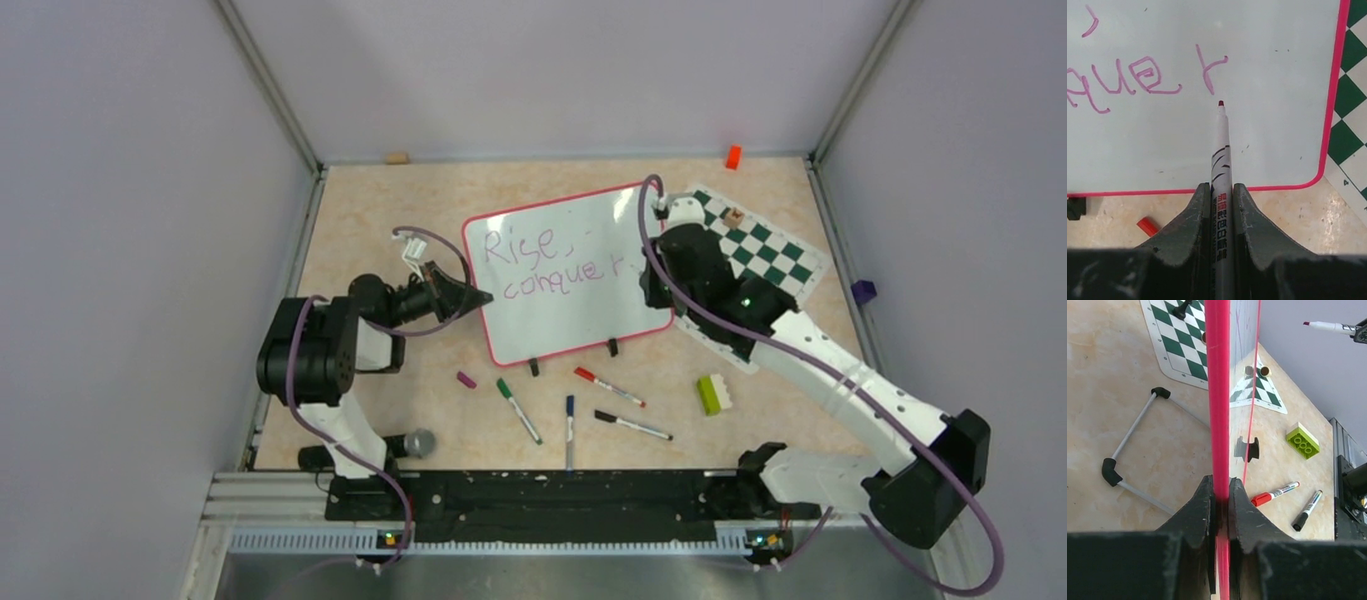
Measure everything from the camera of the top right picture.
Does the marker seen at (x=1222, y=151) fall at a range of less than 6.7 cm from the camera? nope
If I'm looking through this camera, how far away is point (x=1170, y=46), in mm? I'd estimate 216 mm.
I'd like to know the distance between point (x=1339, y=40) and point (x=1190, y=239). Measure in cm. roughly 18.0 cm
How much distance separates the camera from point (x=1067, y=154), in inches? Looks like 12.0 in.
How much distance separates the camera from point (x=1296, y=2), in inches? I'd estimate 7.4 in.
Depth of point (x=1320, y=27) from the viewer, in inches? 7.7 in, roughly.
